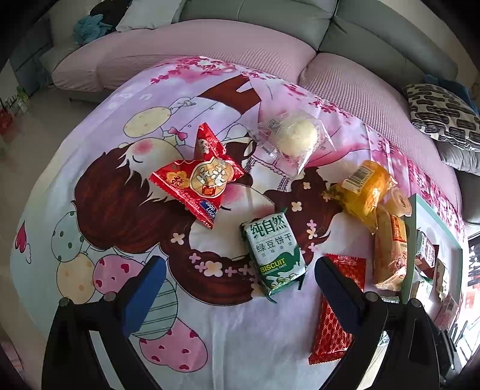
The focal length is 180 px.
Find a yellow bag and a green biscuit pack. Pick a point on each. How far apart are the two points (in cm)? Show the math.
Yellow bag: at (364, 188), depth ≈ 16.0 cm
Green biscuit pack: at (274, 250), depth ≈ 14.9 cm
Gap in the image plane ≈ 11.6 cm
Depth gap = 16.0 − 14.9 = 1.1 cm
Straight-line distance = √(gap in the image plane² + depth gap²) = √(11.6² + 1.1²) = 11.7 cm
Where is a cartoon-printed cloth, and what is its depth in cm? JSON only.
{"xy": [90, 144], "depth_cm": 18.4}
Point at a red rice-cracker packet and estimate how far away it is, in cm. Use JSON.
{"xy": [200, 180], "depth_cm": 14.8}
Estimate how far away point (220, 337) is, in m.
0.14
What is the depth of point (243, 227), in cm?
16.1
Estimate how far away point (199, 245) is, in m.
0.17
